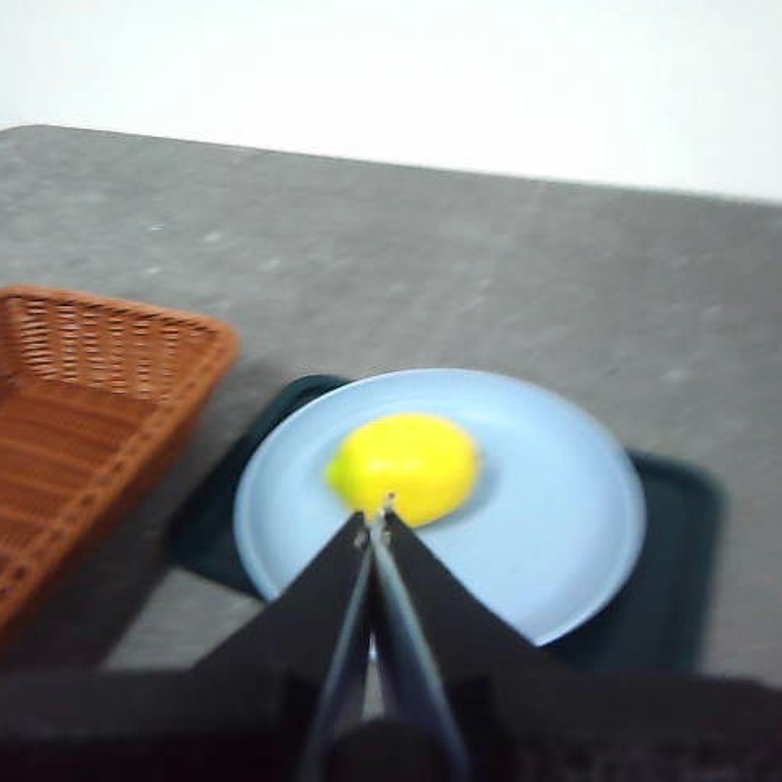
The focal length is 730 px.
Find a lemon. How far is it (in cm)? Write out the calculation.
Position in the image: (419, 456)
Edges: (339, 446), (474, 484)
Size in the image = √((474 - 339)² + (484 - 446)²) = 140 px
Physical size ≈ 6.9 cm
Distance from the camera = focal length × physical size / size in the image = 730 × 6.9 / 140 = 36.0 cm
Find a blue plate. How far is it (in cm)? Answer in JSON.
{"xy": [543, 541], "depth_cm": 36.4}
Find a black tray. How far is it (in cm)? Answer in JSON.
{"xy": [647, 631], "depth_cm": 32.9}
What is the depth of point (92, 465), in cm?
42.8
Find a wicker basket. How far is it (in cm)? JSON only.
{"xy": [10, 430], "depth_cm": 45.8}
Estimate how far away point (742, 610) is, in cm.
34.1
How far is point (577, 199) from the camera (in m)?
0.68
